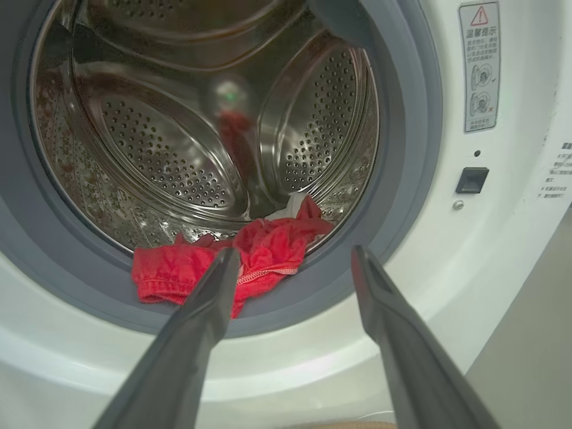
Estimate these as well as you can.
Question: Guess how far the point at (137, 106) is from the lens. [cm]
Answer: The camera is 48 cm from the point at (137, 106).

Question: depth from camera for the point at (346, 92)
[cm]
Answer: It's roughly 51 cm from the lens.

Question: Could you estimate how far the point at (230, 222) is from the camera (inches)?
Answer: The depth is 23 in.

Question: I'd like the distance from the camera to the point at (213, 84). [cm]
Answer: Roughly 48 cm.

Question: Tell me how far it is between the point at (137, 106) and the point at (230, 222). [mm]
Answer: Just about 262 mm.

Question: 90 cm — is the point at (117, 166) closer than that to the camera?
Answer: Yes

